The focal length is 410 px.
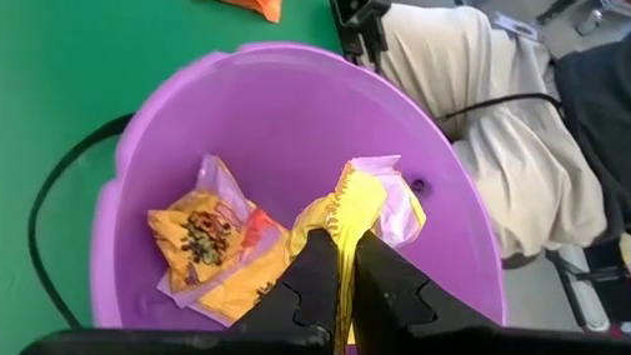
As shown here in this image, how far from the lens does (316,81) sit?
7.77 inches

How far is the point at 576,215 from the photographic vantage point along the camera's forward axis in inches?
26.53

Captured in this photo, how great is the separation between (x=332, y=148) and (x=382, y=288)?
0.17 m

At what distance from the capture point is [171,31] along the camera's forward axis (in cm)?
30.5

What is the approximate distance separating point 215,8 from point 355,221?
0.30 meters

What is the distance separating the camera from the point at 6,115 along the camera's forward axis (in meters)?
0.22

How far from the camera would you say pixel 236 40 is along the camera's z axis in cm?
33.5

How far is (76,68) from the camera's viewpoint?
0.840 feet

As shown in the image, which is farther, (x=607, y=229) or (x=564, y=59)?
(x=564, y=59)

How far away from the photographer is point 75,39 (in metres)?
0.26

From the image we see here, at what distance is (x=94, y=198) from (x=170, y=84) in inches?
5.41

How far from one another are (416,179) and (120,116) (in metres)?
0.19

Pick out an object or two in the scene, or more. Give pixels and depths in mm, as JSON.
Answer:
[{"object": "yellow candy packet", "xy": [351, 205], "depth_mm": 105}]

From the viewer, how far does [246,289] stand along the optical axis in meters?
0.24

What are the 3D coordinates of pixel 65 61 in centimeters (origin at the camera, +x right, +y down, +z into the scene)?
(-16.5, -7.6, 25.3)

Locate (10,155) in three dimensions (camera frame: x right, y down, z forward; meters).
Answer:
(-0.176, -0.013, 0.218)

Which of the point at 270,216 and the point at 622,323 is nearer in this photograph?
the point at 270,216

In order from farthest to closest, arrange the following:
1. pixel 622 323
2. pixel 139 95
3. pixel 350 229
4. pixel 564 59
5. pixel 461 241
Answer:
pixel 622 323 → pixel 564 59 → pixel 139 95 → pixel 461 241 → pixel 350 229
